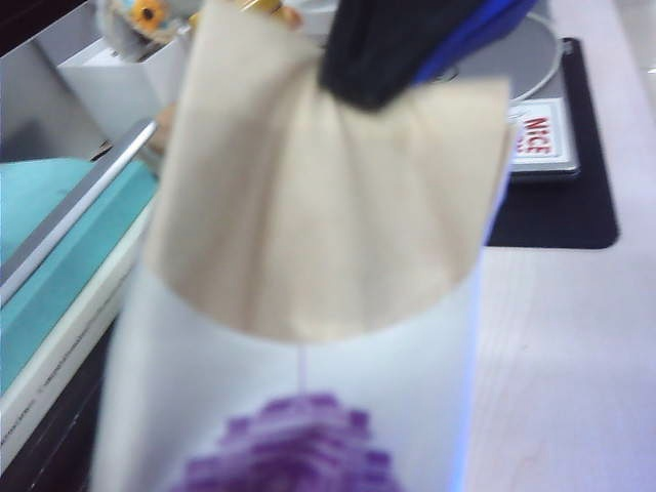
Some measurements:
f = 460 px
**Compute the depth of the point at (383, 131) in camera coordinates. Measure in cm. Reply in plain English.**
Seen from the camera, the point at (383, 131) lies at a depth of 6.6 cm.

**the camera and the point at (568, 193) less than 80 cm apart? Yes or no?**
Yes.

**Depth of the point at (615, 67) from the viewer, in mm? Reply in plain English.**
The distance from the camera to the point at (615, 67) is 453 mm.

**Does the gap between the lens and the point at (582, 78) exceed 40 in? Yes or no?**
No.

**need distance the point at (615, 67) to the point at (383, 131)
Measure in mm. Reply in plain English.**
The segment joining the point at (615, 67) and the point at (383, 131) has a length of 494 mm.

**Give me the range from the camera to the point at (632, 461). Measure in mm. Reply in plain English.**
The point at (632, 461) lies at roughly 217 mm from the camera.

